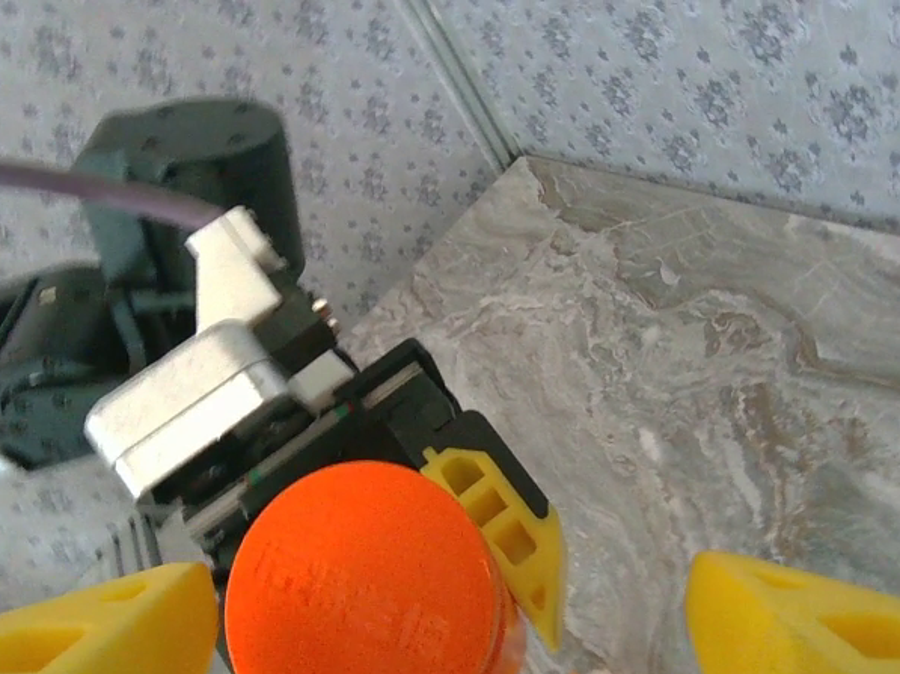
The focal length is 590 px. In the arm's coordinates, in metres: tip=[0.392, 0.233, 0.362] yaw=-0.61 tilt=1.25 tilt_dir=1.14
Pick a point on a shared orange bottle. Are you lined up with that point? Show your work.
Shared orange bottle: at (373, 614)
Spot straight below the gripper: (480, 607)
Error right in the picture: about -0.017 m
Error up in the picture: about 0.000 m
Picture right, in the arm's axes = (cos(yaw), sin(yaw)) = (cos(-0.61), sin(-0.61)) = (0.820, -0.573)
Picture up, in the arm's axes = (-sin(yaw), cos(yaw)) = (0.573, 0.820)
Move = error right * picture right + error up * picture up = -0.017 * (0.820, -0.573) + 0.000 * (0.573, 0.820) = (-0.014, 0.010) m
Goal = tip + move = (0.392, 0.233) + (-0.014, 0.010) = (0.378, 0.243) m
Length of the move = sqrt((-0.014)^2 + 0.010^2) = 0.017 m
Lined up (within 0.02 m)? 0.017 < 0.02, so yes
